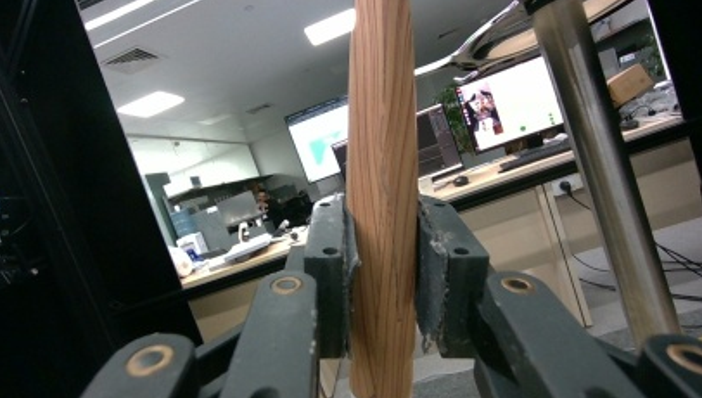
The spot at 116,269 has a depth from the camera of 4.4 feet.
In the depth comparison of the spot at 460,248 and the spot at 559,255, the closer one is the spot at 460,248.
Ranking the spot at 6,101 and the spot at 324,274 by depth, the farther comes out as the spot at 6,101.
The straight-line distance between the spot at 116,269 and the spot at 324,274 is 5.1 feet.
The camera's distance to the spot at 75,11 comes out to 4.2 feet.
The scene depth at the spot at 607,215 is 0.5 feet.
